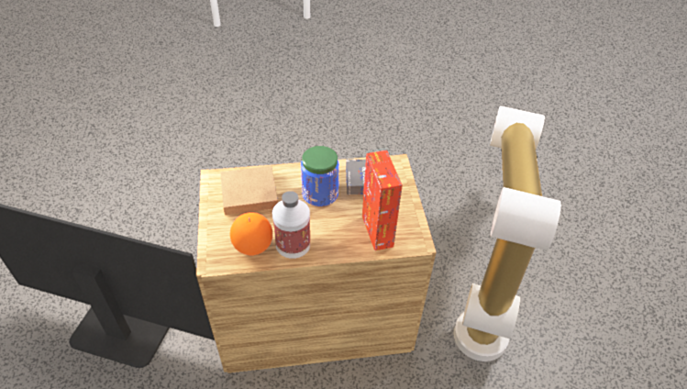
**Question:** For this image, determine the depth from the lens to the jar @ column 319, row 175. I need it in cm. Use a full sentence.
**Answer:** In camera coordinates, the jar @ column 319, row 175 has a depth of 117 centimeters.

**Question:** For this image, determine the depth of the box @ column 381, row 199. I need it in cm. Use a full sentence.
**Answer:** In camera coordinates, the box @ column 381, row 199 has a depth of 105 centimeters.

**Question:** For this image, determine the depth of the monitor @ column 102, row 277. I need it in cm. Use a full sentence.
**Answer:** In camera coordinates, the monitor @ column 102, row 277 has a depth of 128 centimeters.

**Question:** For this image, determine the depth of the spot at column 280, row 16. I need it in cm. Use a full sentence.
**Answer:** In camera coordinates, the spot at column 280, row 16 has a depth of 251 centimeters.

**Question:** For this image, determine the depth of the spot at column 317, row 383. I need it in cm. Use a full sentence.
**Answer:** In camera coordinates, the spot at column 317, row 383 has a depth of 139 centimeters.

